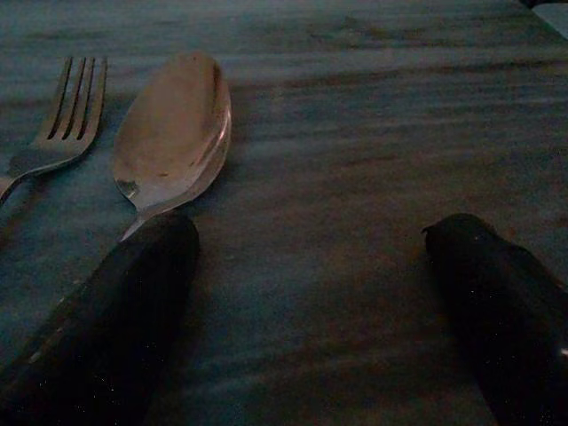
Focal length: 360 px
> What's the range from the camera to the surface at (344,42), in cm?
Looks like 18.6 cm.
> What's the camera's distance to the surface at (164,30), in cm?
Around 19.3 cm.
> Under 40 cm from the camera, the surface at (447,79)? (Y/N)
Y.
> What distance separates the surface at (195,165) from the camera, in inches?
It's 4.5 in away.
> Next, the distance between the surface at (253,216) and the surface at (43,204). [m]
Estimated: 0.064 m.
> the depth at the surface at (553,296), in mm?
61 mm, roughly.
